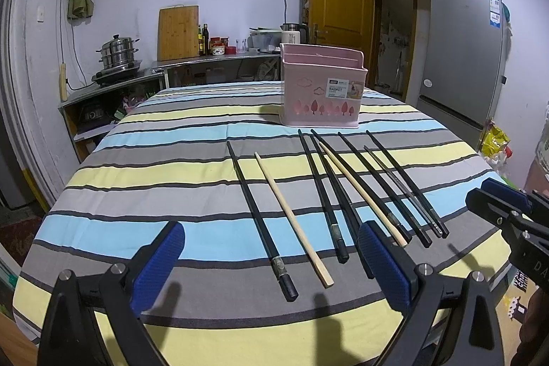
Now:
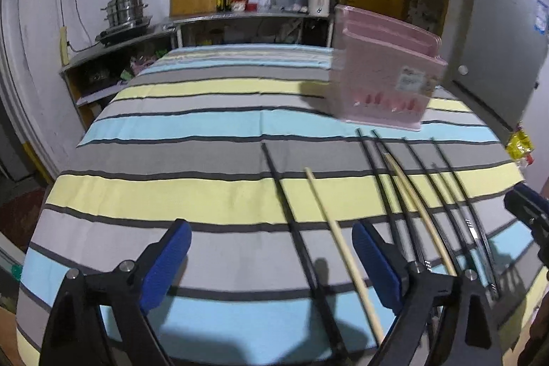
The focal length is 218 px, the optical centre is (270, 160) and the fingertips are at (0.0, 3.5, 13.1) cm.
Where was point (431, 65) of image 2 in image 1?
[355, 73]
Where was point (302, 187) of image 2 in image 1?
[252, 163]
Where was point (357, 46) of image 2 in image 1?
[291, 70]
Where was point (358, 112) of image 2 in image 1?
[300, 119]
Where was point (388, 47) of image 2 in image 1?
[315, 66]
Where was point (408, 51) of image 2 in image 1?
[333, 66]
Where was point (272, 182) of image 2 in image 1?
[231, 161]
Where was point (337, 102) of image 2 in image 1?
[284, 114]
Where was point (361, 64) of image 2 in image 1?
[296, 82]
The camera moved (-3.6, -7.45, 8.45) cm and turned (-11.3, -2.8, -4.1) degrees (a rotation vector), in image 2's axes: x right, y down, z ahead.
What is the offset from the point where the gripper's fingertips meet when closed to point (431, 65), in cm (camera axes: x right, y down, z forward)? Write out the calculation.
Same point in image 1: (355, 73)
Lens distortion: too large to triangulate
Estimated depth: about 19.5 cm
Right of the camera: about 20.0 cm
Down from the camera: about -11.8 cm
From the fingertips = (right, down, depth) - fingertips = (20.0, -11.8, 19.5) - (0.0, 3.5, 13.1) = (20.0, -15.3, 6.4) cm
Between the fingers? no
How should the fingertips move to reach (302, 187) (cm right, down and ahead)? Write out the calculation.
Same point in image 1: (252, 163)
Lens distortion: small
Corrected for the turn = (252, 163) rotated by (11.3, 2.8, 4.1) degrees = (264, 119)
Disparity in y = 119 - 187 = -68 px
Pixels from centre = 119 - 160 = -41 px
Depth = (focal length * move down - pixels from centre * move ahead) / disparity = (218 * (-7.45) - (-41) * 8.45) / (-68) = (-1624.1 - (-346.45)) / (-68) = -1277.65 / (-68) = 18.8 cm
Right of the camera = (x - centre x) * depth / focal length = (302 - 270) * 18.8 / 218 = 2.8 cm
Down from the camera = (y - centre y) * depth / focal length = (187 - 160) * 18.8 / 218 = 2.3 cm
From the fingertips = (right, down, depth) - fingertips = (2.8, 2.3, 18.8) - (0.0, 3.5, 13.1) = (2.8, -1.2, 5.7) cm
Between the fingers? no
